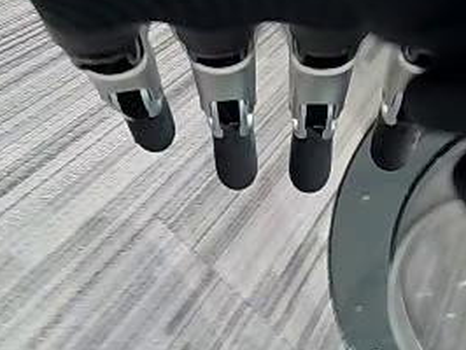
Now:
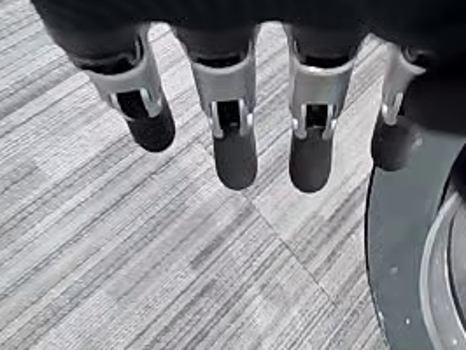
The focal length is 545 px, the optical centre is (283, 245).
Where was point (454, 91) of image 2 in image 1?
on the gripper
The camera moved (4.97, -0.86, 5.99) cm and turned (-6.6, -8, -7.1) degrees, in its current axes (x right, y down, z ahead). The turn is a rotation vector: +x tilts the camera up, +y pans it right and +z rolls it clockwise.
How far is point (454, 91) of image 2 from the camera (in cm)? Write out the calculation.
Match in image 1: it moves with the camera, so can't triangulate
Estimated depth ≈ 6.3 cm
